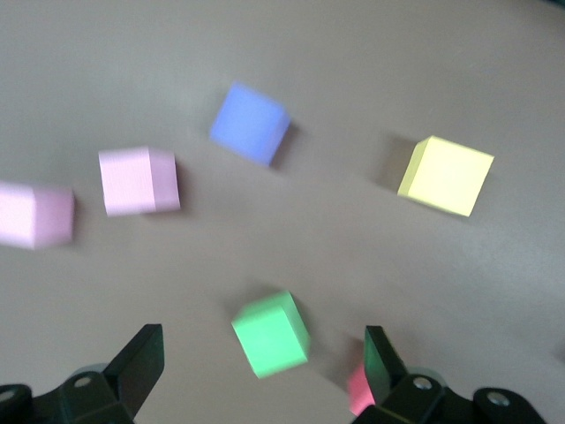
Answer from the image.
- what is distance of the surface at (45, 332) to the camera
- approx. 47.4 cm
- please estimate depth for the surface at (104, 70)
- approx. 43.3 cm
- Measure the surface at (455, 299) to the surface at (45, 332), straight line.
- approx. 54.4 cm
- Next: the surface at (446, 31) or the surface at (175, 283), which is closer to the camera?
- the surface at (446, 31)
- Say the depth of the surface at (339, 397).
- approx. 42.3 cm
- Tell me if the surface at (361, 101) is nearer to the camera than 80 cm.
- yes
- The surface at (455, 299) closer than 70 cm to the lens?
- yes
